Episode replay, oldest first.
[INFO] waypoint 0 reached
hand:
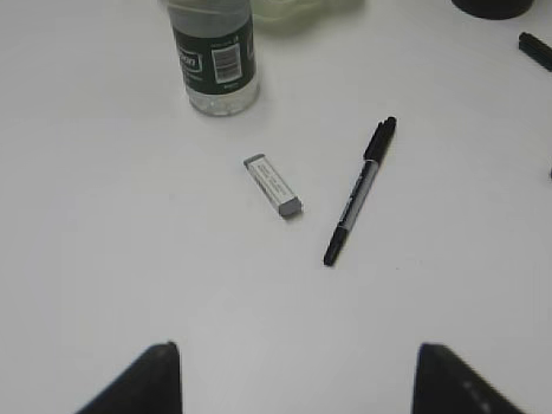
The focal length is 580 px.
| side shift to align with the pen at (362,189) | 2 in right |
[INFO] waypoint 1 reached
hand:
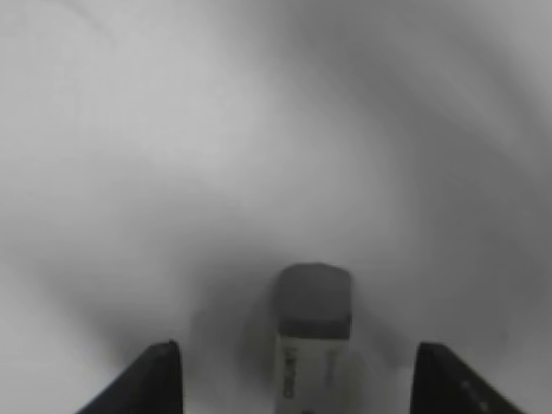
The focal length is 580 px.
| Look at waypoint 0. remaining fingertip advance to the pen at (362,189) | 12 in |
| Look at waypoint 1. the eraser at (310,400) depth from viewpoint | 5 in |
